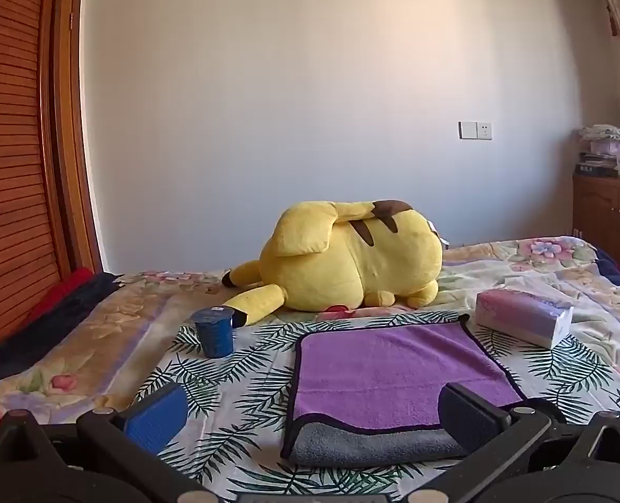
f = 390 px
Input: How far away does the towel at pixel x=396, y=384 sit from the point where this was shot?
Output: roughly 46.4 centimetres
Input: Tell me which of the tissue pack at pixel x=524, y=316 and the yellow plush at pixel x=349, y=264 sits nearer to the lens.
Output: the tissue pack
Input: Check which of the bed at pixel x=585, y=290 and the blue cup at pixel x=215, y=334 is farther from the camera.
Output: the bed
